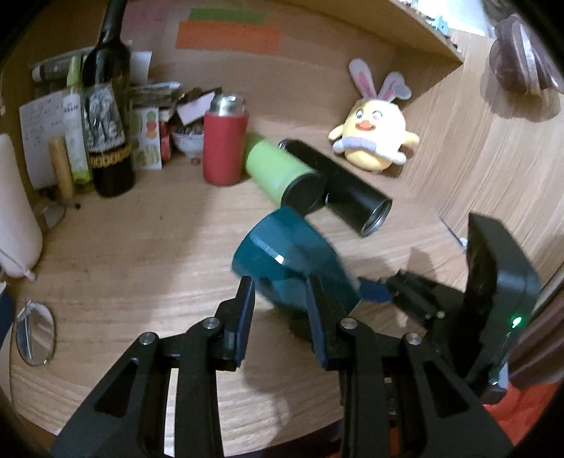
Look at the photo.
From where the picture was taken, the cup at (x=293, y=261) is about 14.0 cm away.
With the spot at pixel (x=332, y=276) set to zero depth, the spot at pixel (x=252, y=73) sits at 22.4 cm.
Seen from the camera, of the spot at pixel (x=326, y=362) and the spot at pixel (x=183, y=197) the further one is the spot at pixel (x=183, y=197).
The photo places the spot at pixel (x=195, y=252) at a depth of 20.8 cm.
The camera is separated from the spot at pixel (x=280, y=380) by 13.0 cm.
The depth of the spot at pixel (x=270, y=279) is 14.6 cm.
